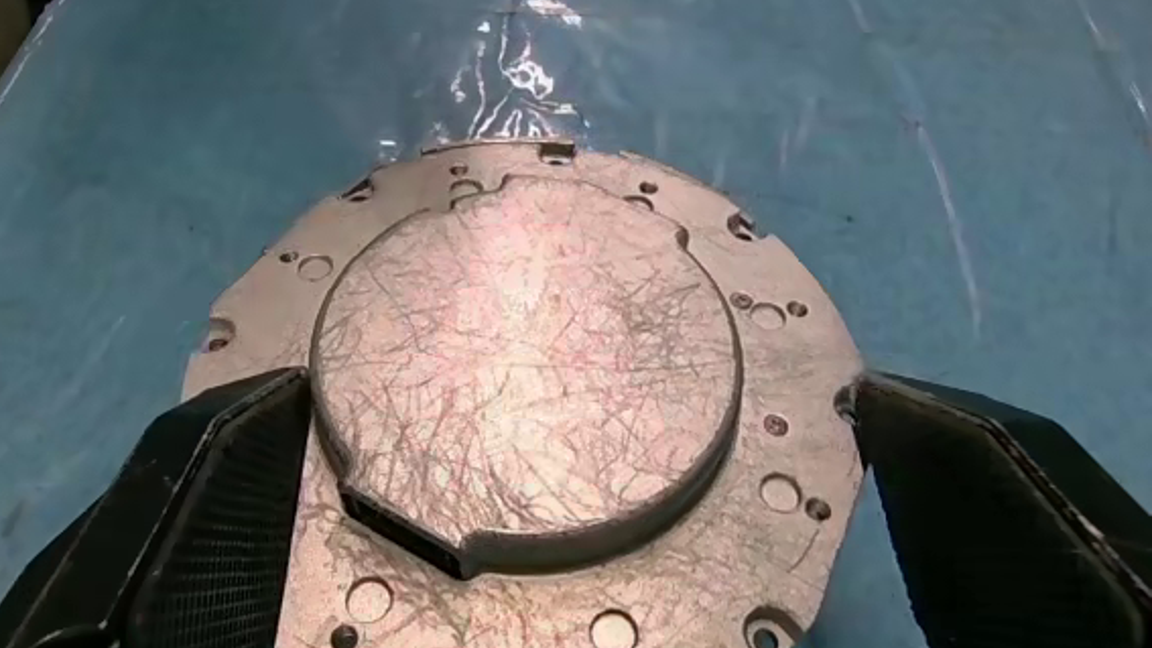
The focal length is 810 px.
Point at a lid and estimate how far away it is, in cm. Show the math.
Position in the image: (531, 423)
Opposite edges: (294, 526), (847, 333)
Apparent size = √((847 − 294)² + (526 − 333)²) = 586 px
Physical size ≈ 7.8 cm
Distance = focal length × physical size ÷ apparent size = 810 × 7.8 ÷ 586 = 10.8 cm
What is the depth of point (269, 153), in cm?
19.7
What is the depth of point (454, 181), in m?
0.13
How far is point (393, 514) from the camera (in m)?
0.09
